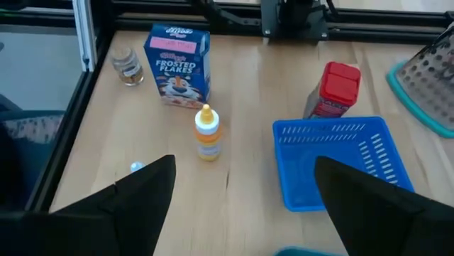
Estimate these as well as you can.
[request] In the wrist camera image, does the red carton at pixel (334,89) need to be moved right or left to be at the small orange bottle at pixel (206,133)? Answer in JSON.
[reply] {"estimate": "left"}
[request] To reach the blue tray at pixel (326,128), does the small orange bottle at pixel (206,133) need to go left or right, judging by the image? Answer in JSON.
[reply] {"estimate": "right"}
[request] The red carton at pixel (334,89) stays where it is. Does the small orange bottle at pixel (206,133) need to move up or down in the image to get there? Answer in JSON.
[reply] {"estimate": "up"}
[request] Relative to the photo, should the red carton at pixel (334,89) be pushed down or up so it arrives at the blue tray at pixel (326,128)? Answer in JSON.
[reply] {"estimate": "down"}
